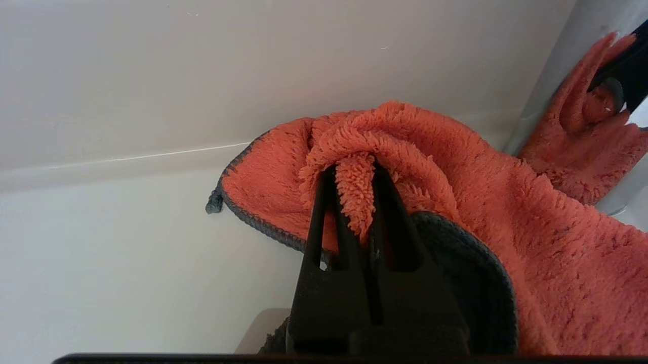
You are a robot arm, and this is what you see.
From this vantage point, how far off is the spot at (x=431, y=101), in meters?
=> Roughly 0.206 meters.
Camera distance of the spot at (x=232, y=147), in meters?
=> I'd estimate 0.222 meters.
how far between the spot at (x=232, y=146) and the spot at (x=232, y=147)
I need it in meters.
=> Roughly 0.001 meters.
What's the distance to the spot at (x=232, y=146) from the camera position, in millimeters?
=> The depth is 223 millimeters.
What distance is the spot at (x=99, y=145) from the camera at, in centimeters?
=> 22.0 centimeters or so.
